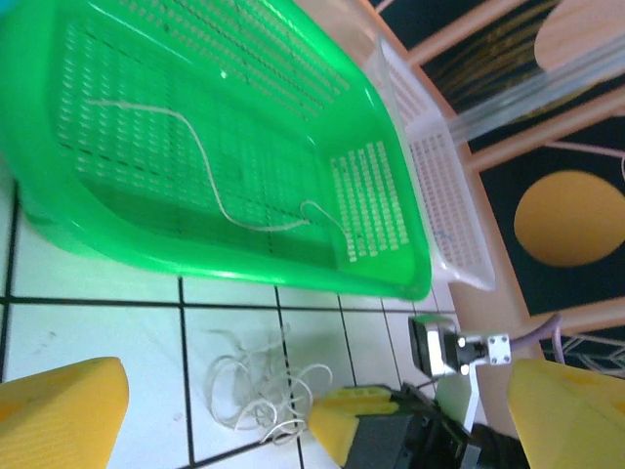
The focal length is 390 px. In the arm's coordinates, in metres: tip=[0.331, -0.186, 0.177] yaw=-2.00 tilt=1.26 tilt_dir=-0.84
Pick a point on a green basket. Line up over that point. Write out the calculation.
Green basket: at (291, 124)
Where the gripper would land: (35, 435)
Gap right in the picture ≈ 0.142 m
Gap up in the picture ≈ 0.340 m
Picture right, in the arm's axes = (cos(yaw), sin(yaw)) = (cos(-2.00), sin(-2.00)) = (-0.416, -0.909)
Picture up, in the arm's axes = (-sin(yaw), cos(yaw)) = (0.909, -0.416)
Move = gap right × picture right + gap up × picture up = 0.142 × (-0.416, -0.909) + 0.340 × (0.909, -0.416) = (0.250, -0.271) m
Goal = tip + move = (0.331, -0.186) + (0.250, -0.271) = (0.581, -0.457) m
Distance to move = √(0.250² + (-0.271)²) = 0.369 m
Already lined up (within 0.02 m)? 0.369 ≥ 0.02, so no
